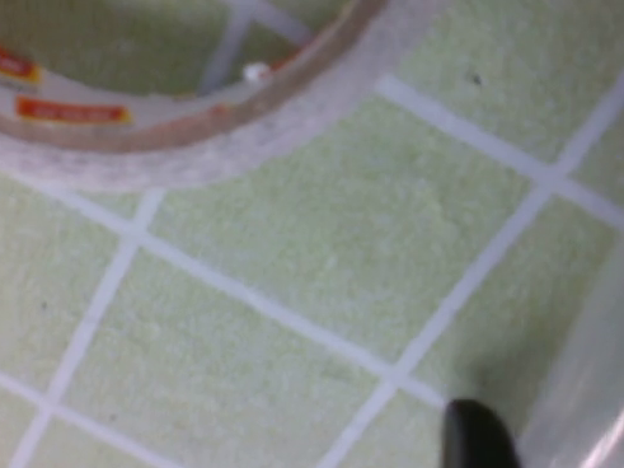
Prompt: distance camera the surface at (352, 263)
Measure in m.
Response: 0.138

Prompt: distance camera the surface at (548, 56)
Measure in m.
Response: 0.119

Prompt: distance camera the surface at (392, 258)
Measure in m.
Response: 0.137

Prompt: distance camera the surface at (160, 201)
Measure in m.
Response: 0.138

